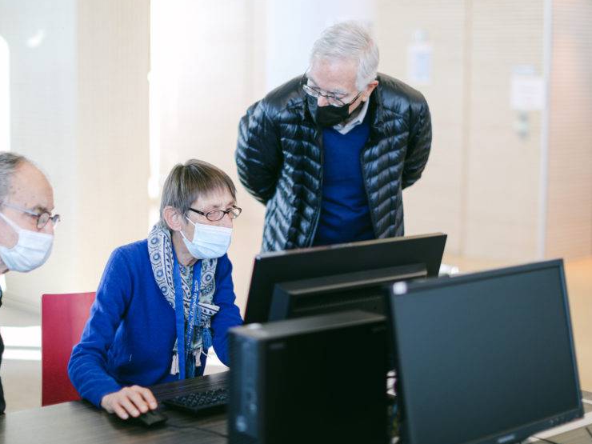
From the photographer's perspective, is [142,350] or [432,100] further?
[432,100]

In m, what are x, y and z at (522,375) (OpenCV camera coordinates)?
(0.45, 0.30, 2.04)

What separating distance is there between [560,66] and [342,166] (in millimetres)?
4912

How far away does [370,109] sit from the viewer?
332cm

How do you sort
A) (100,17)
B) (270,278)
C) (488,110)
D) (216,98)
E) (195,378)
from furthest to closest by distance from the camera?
(216,98) → (488,110) → (100,17) → (195,378) → (270,278)

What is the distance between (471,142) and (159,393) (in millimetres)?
6080

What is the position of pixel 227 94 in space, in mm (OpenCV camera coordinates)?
(-676, -1257, 10110)

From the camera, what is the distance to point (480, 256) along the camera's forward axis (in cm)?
828

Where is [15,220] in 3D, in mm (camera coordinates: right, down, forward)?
(-670, -4, 2431)

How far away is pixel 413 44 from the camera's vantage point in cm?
844

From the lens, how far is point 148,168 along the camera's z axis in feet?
20.8

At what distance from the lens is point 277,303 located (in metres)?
2.08

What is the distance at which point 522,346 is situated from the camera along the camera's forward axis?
2044 millimetres

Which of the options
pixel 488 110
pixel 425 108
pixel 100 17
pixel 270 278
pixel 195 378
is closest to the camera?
pixel 270 278

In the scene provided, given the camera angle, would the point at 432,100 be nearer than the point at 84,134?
No

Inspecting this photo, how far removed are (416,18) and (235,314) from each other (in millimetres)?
5988

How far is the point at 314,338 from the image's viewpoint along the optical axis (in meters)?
1.79

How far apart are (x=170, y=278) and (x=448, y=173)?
592 centimetres

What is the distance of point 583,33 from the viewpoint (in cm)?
795

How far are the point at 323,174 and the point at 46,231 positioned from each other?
1.14 m

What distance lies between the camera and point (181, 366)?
2755 millimetres

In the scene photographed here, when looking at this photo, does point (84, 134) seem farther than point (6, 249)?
Yes

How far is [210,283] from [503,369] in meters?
1.05
